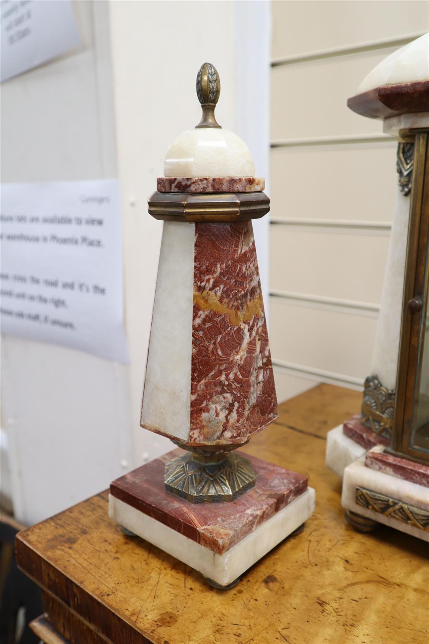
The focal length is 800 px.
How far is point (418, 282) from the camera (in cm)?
54.6
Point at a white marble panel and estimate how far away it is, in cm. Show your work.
Location: (171, 336)
Edge pixels: (164, 432), (179, 222)
Span in the image = sqrt((179 - 164)^2 + (432 - 222)^2) = 211 px
Real span: about 13.6 cm
Distance = focal length * real span / span in the image = 800 * 13.6 / 211 = 51.6 cm
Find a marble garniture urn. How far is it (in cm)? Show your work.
Location: (208, 311)
Edge pixels: (205, 63), (208, 501)
Span in the image = sqrt((208 - 205)^2 + (501 - 63)^2) = 438 px
Real span: about 27.9 cm
Distance = focal length * real span / span in the image = 800 * 27.9 / 438 = 51.0 cm
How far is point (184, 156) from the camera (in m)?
0.495
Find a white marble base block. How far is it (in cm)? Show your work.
Location: (205, 555)
Edge pixels: (115, 520), (309, 516)
Span in the image = sqrt((309 - 115)^2 + (520 - 516)^2) = 194 px
Real span: about 13.1 cm
Distance = focal length * real span / span in the image = 800 * 13.1 / 194 = 54.0 cm
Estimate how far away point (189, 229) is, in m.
0.502
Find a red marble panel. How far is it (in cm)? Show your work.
Location: (229, 337)
Edge pixels: (226, 223), (231, 442)
Span in the image = sqrt((231 - 226)^2 + (442 - 223)^2) = 219 px
Real span: about 14.0 cm
Distance = focal length * real span / span in the image = 800 * 14.0 / 219 = 51.1 cm
